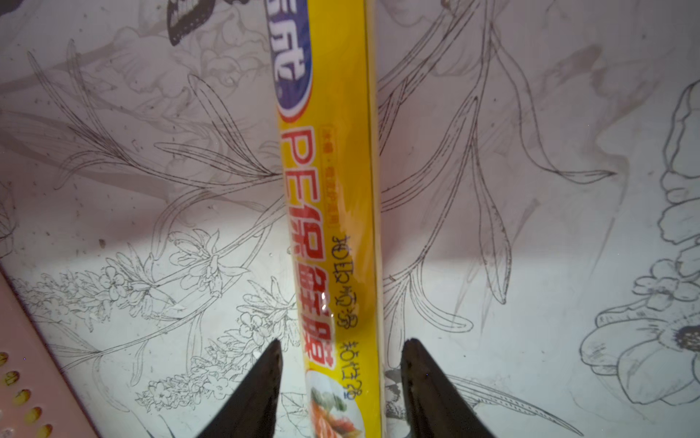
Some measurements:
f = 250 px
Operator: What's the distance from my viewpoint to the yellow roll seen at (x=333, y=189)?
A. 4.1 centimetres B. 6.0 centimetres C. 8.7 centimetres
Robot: C. 8.7 centimetres
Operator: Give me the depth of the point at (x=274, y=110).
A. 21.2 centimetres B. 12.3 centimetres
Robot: B. 12.3 centimetres
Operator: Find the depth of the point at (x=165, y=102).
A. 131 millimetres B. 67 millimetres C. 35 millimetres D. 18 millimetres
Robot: A. 131 millimetres
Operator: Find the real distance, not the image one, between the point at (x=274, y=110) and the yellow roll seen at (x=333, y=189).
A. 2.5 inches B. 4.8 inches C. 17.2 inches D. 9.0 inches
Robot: A. 2.5 inches
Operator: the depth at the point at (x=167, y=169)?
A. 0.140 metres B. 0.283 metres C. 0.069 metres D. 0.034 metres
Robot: A. 0.140 metres
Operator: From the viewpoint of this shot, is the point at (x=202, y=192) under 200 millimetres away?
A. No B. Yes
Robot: B. Yes
